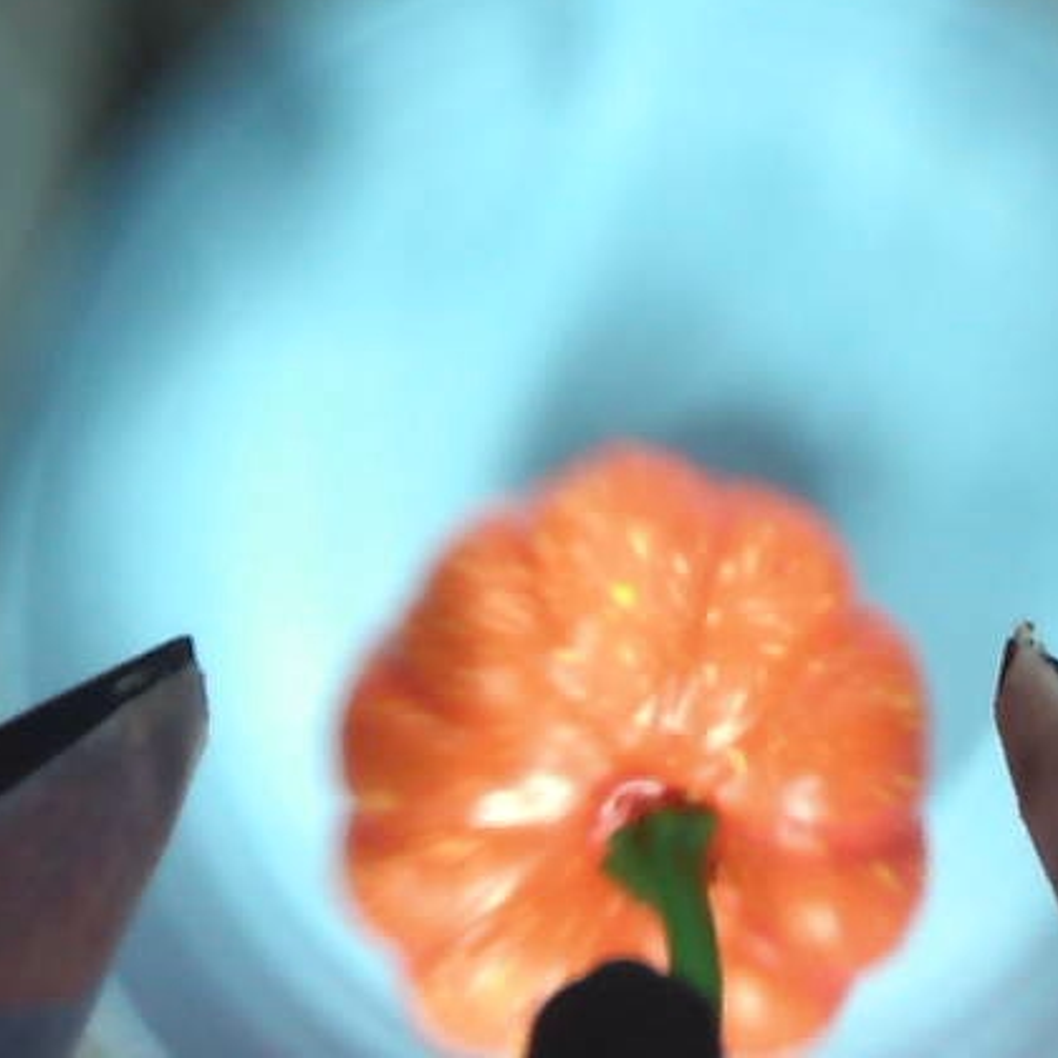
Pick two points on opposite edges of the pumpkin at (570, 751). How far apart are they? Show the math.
Real size ≈ 7.1 cm
Endpoints: (344, 751), (925, 751)
Size in the image = 925 − 344 = 581 px
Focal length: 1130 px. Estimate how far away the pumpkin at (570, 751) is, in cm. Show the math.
Depth = focal length × real size ÷ size in the image = 1130 × 7.1 ÷ 581 = 13.8 cm
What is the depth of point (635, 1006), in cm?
9.2
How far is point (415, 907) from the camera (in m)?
0.138
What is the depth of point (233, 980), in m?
0.186
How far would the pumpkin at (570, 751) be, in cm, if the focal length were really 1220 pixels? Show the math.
Depth = focal length × real size ÷ size in the image = 1220 × 7.1 ÷ 581 = 14.9 cm
